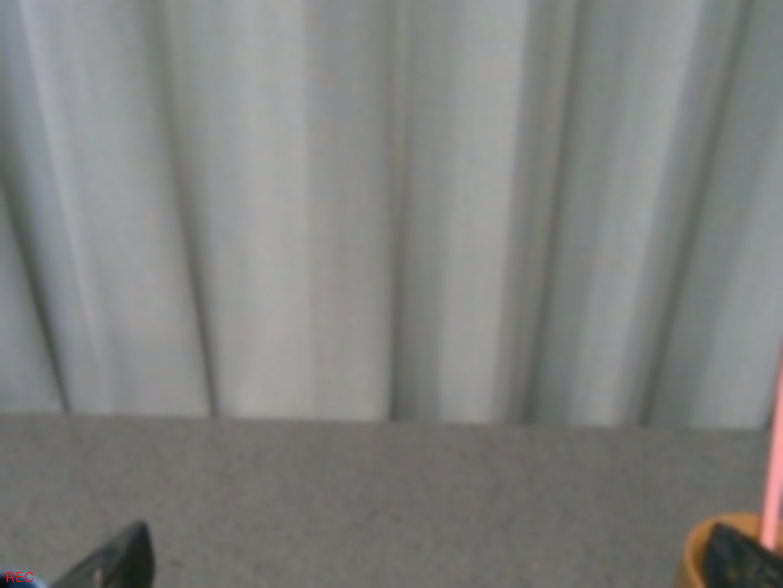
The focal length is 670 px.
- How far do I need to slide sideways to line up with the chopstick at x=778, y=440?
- 189 mm right
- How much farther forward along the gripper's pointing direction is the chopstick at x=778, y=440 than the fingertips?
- 186 mm
